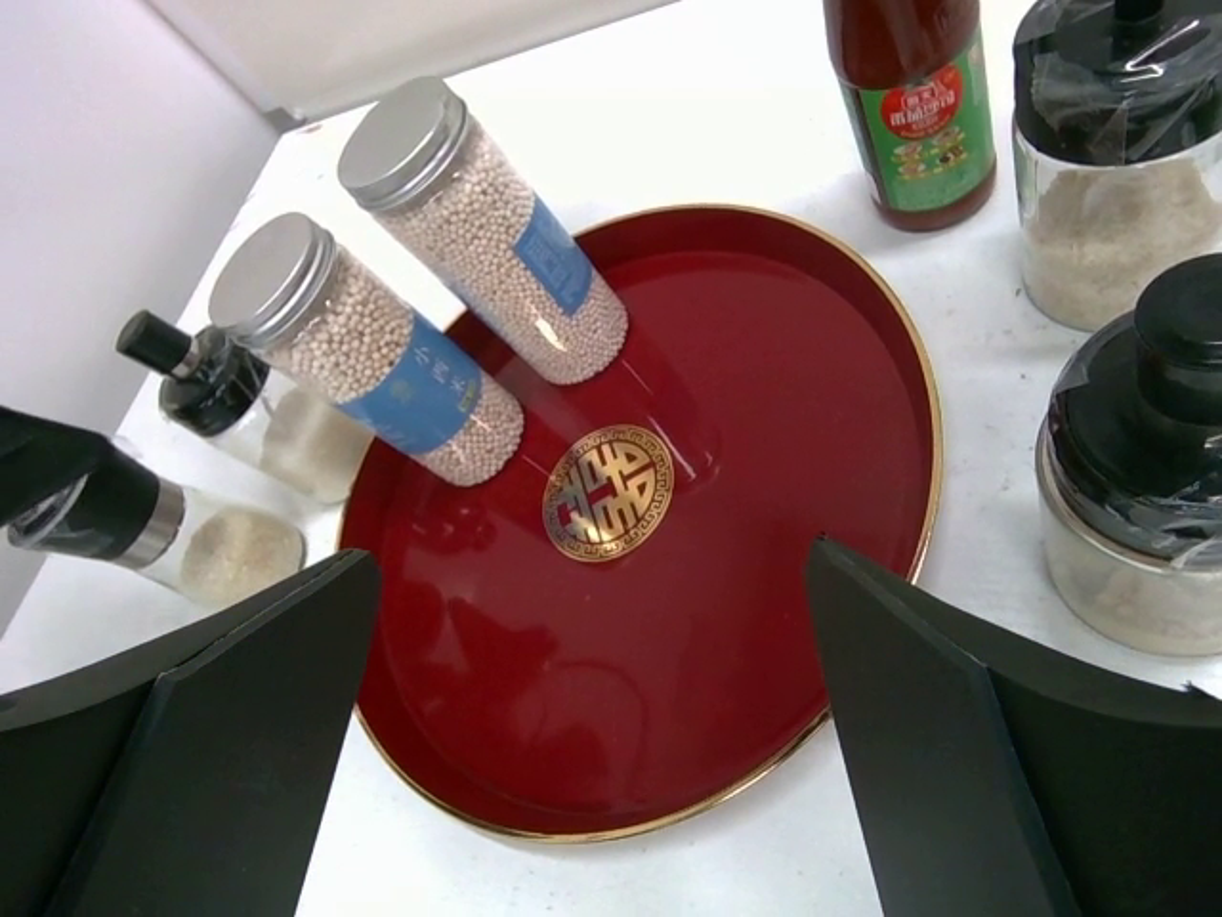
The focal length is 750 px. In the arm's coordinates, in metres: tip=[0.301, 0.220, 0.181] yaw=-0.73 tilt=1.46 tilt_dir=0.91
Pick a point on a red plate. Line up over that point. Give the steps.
Red plate: at (558, 696)
Spot straight below the gripper: (806, 720)
Gap right in the image ≈ -0.106 m
Gap up in the image ≈ 0.025 m
Image right, in the arm's axes = (cos(yaw), sin(yaw)) = (cos(-0.73), sin(-0.73)) = (0.745, -0.667)
Image up, in the arm's axes = (-sin(yaw), cos(yaw)) = (0.667, 0.745)
Move = gap right · image right + gap up · image up = -0.106 · (0.745, -0.667) + 0.025 · (0.667, 0.745) = (-0.062, 0.089) m
Target = tip + move = (0.301, 0.220) + (-0.062, 0.089) = (0.239, 0.309) m
Length of the move = √((-0.062)² + 0.089²) = 0.108 m
Already lined up (within 0.02 m)? 0.108 ≥ 0.02, so no
